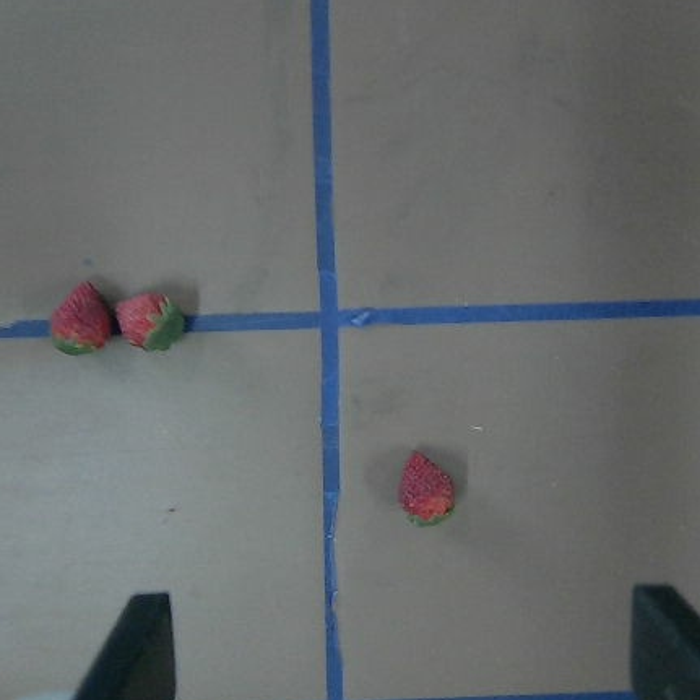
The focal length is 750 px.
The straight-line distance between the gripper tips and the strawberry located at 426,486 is 25.2 centimeters.
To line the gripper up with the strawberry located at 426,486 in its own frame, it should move 3.2 centimeters right and 5.0 centimeters down.
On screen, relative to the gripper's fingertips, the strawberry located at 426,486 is higher.
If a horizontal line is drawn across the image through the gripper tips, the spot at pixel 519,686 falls below it.
